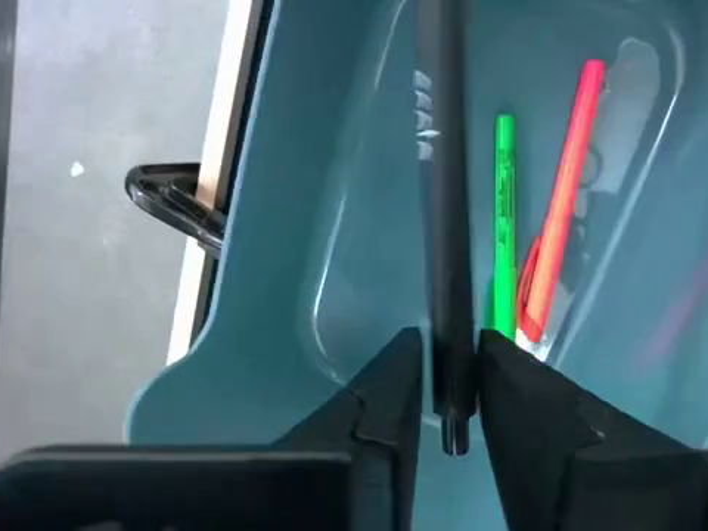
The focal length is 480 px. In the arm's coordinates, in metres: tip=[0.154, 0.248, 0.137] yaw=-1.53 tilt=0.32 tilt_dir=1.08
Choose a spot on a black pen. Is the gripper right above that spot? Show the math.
Black pen: at (444, 221)
Spot straight below the gripper: (457, 352)
Error right in the picture ~ -0.001 m
Error up in the picture ~ 0.031 m
Picture right, in the arm's axes = (cos(yaw), sin(yaw)) = (cos(-1.53), sin(-1.53)) = (0.041, -0.999)
Picture up, in the arm's axes = (-sin(yaw), cos(yaw)) = (0.999, 0.041)
Move = error right * picture right + error up * picture up = -0.001 * (0.041, -0.999) + 0.031 * (0.999, 0.041) = (0.031, 0.002) m
Goal = tip + move = (0.154, 0.248) + (0.031, 0.002) = (0.185, 0.250) m
Distance to move = sqrt(0.031**2 + 0.002**2) = 0.031 m
Lined up (within 0.02 m)? 0.031 >= 0.02, so no
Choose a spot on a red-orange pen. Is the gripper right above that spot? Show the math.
Red-orange pen: at (565, 186)
Spot straight below the gripper: (457, 352)
Error right in the picture ~ 0.025 m
Error up in the picture ~ 0.036 m
Picture right, in the arm's axes = (cos(yaw), sin(yaw)) = (cos(-1.53), sin(-1.53)) = (0.041, -0.999)
Picture up, in the arm's axes = (-sin(yaw), cos(yaw)) = (0.999, 0.041)
Move = error right * picture right + error up * picture up = 0.025 * (0.041, -0.999) + 0.036 * (0.999, 0.041) = (0.037, -0.023) m
Goal = tip + move = (0.154, 0.248) + (0.037, -0.023) = (0.191, 0.225) m
Distance to move = sqrt(0.037**2 + (-0.023)**2) = 0.044 m
Lined up (within 0.02 m)? 0.044 >= 0.02, so no
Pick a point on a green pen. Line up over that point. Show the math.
Green pen: at (503, 221)
Spot straight below the gripper: (457, 352)
Error right in the picture ~ -0.004 m
Error up in the picture ~ 0.017 m
Picture right, in the arm's axes = (cos(yaw), sin(yaw)) = (cos(-1.53), sin(-1.53)) = (0.041, -0.999)
Picture up, in the arm's axes = (-sin(yaw), cos(yaw)) = (0.999, 0.041)
Move = error right * picture right + error up * picture up = -0.004 * (0.041, -0.999) + 0.017 * (0.999, 0.041) = (0.017, 0.005) m
Goal = tip + move = (0.154, 0.248) + (0.017, 0.005) = (0.171, 0.253) m
Distance to move = sqrt(0.017**2 + 0.005**2) = 0.018 m
Lined up before the move (within 0.02 m)? 0.018 < 0.02, so yes
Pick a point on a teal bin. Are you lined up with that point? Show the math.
Teal bin: at (307, 235)
Spot straight below the gripper: (457, 352)
Error right in the picture ~ -0.109 m
Error up in the picture ~ 0.009 m
Picture right, in the arm's axes = (cos(yaw), sin(yaw)) = (cos(-1.53), sin(-1.53)) = (0.041, -0.999)
Picture up, in the arm's axes = (-sin(yaw), cos(yaw)) = (0.999, 0.041)
Move = error right * picture right + error up * picture up = -0.109 * (0.041, -0.999) + 0.009 * (0.999, 0.041) = (0.005, 0.109) m
Goal = tip + move = (0.154, 0.248) + (0.005, 0.109) = (0.159, 0.357) m
Distance to move = sqrt(0.005**2 + 0.109**2) = 0.109 m
Lined up (within 0.02 m)? 0.109 >= 0.02, so no
